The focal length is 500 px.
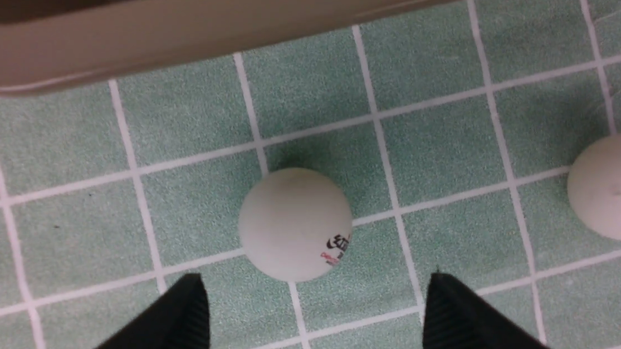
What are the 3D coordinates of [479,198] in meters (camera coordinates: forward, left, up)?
(0.207, -0.070, -0.010)

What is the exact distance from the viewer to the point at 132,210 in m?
0.192

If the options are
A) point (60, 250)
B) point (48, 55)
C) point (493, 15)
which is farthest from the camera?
point (493, 15)

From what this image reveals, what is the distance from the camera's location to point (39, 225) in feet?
0.616

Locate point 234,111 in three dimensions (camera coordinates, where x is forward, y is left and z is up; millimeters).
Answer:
(197, 30, 25)

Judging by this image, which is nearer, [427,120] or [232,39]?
[232,39]

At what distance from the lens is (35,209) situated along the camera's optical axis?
18.8 centimetres

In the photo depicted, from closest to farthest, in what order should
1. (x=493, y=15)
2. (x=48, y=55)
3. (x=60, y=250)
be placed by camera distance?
(x=48, y=55)
(x=60, y=250)
(x=493, y=15)

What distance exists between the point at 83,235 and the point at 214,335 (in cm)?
6.3

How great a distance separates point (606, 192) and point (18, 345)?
0.223 m

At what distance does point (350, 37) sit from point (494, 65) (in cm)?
6.1

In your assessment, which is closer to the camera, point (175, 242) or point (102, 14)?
point (102, 14)

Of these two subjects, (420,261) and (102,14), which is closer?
(102,14)

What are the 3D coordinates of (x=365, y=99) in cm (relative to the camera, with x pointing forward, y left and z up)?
(20.3, -2.2, 3.0)

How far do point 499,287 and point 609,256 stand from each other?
0.164 feet

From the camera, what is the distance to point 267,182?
0.562ft

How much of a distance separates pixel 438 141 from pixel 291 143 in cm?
6.0

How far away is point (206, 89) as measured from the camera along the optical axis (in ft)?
0.642

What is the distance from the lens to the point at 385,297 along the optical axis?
0.202 m

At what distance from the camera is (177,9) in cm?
10.6

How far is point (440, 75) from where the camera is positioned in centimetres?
20.6

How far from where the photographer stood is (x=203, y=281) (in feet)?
0.637
